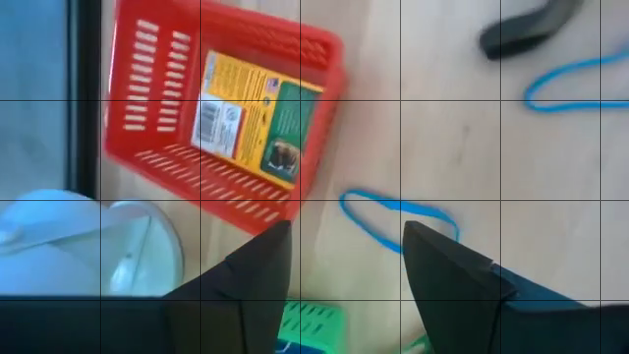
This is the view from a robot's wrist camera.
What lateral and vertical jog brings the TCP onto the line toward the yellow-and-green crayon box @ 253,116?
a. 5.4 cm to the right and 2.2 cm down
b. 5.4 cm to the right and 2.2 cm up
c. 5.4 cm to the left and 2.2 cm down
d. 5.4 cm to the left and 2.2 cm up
d

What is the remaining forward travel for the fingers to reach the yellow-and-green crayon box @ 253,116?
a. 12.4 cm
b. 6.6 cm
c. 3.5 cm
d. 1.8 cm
a

